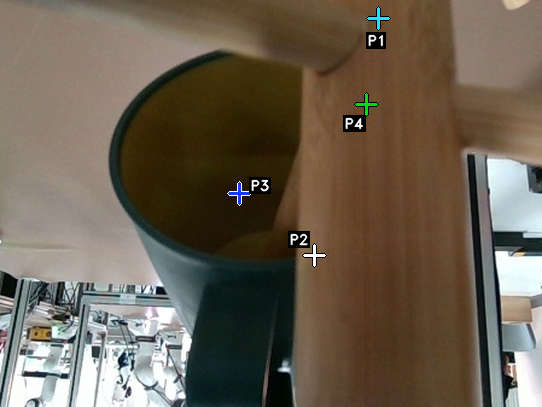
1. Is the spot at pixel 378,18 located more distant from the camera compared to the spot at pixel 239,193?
No
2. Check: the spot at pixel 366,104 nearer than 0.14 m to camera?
Yes
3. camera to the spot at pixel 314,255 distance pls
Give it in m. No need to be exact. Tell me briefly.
Looking through the camera, the spot at pixel 314,255 is about 0.09 m away.
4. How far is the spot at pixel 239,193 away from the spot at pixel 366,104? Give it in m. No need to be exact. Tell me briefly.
The spot at pixel 239,193 and the spot at pixel 366,104 are 0.09 m apart.
